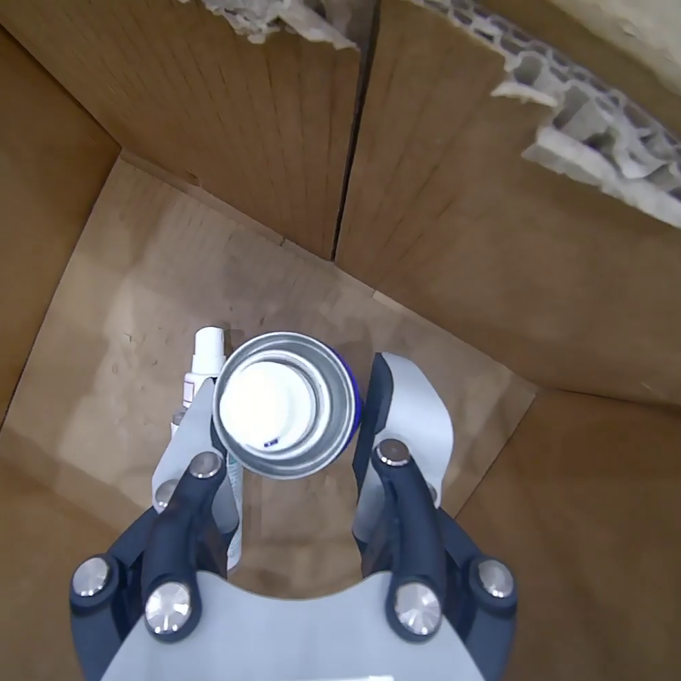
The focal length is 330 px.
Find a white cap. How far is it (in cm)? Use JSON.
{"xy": [268, 404], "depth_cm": 8.7}
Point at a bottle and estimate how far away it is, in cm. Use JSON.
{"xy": [207, 364], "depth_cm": 17.5}
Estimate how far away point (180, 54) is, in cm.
7.8
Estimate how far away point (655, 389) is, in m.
0.11
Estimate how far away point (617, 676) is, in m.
0.10
